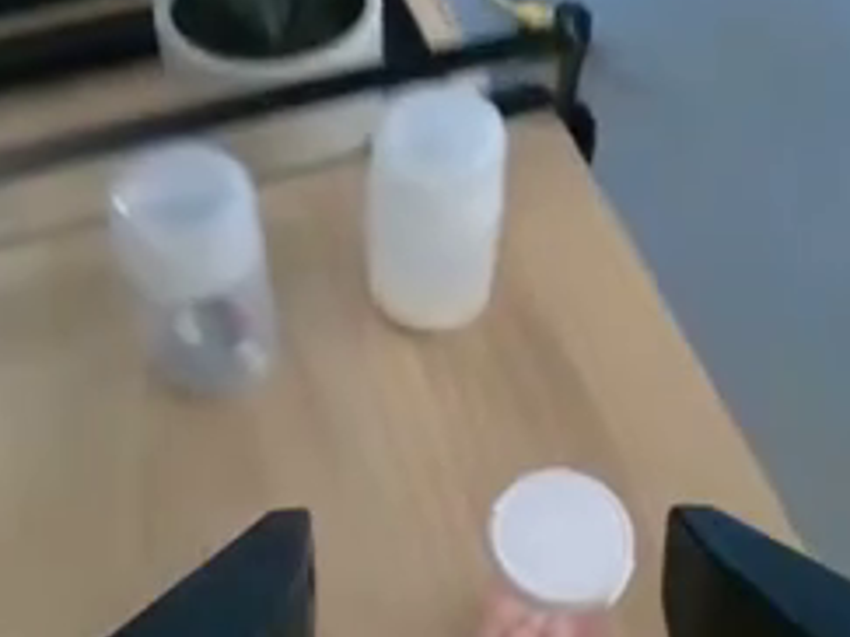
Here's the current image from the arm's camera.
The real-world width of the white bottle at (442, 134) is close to 0.032 metres.
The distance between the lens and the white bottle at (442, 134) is 0.263 metres.
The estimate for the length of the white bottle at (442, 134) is 0.064 metres.
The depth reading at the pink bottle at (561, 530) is 0.209 metres.
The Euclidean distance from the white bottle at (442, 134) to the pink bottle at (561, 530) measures 0.101 metres.
